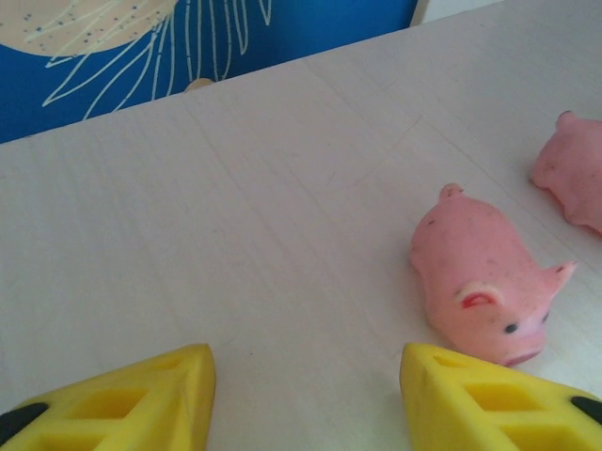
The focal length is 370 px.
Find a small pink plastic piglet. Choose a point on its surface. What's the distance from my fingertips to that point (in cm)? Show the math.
Where the fingertips would meet: at (307, 362), depth ~ 9.4 cm
Small pink plastic piglet: at (487, 291), depth ~ 9.0 cm
Ahead = object depth - fingertip depth = 9.0 - 9.4 = -0.4 cm
Right of the fingertips ~ 4.4 cm
Down from the fingertips ~ -1.8 cm
Distance = sqrt(ahead**2 + right**2 + down**2) = sqrt((-0.4)**2 + 4.4**2 + (-1.8)**2) = 4.8 cm
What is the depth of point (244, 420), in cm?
9.1
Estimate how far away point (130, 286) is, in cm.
10.8
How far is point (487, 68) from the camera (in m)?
0.188
